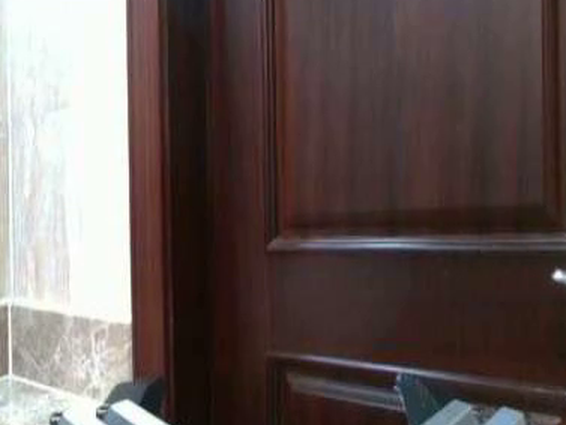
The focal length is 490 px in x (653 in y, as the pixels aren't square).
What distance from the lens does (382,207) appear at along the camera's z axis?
0.679 m

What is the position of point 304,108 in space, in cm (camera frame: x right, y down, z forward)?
(2.9, -11.7, 73.8)

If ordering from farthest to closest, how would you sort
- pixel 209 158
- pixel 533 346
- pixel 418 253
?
1. pixel 209 158
2. pixel 418 253
3. pixel 533 346

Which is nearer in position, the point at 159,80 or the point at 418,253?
the point at 418,253

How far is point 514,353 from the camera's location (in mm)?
596

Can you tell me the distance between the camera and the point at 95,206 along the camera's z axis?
84.1 centimetres

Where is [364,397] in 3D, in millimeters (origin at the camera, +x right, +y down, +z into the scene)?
(113, 197, 690)

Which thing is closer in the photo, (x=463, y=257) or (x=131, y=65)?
(x=463, y=257)

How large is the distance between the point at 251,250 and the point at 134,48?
0.304 metres

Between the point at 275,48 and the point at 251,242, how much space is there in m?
0.233

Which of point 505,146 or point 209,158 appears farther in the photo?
point 209,158

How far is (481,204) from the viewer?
2.022ft

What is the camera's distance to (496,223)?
608 mm

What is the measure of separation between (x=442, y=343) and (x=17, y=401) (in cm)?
70.7

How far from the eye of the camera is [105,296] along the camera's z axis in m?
0.816

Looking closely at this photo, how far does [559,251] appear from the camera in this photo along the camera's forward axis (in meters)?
0.574

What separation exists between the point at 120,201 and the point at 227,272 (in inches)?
7.99

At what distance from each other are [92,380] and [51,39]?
0.498m

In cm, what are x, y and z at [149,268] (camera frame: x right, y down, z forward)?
(-21.2, 6.6, 75.0)

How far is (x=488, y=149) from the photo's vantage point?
24.12 inches

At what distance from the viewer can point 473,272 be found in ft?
2.032

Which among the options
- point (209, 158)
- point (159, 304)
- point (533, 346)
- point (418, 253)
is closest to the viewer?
point (533, 346)

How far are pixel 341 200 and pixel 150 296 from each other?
31.5cm
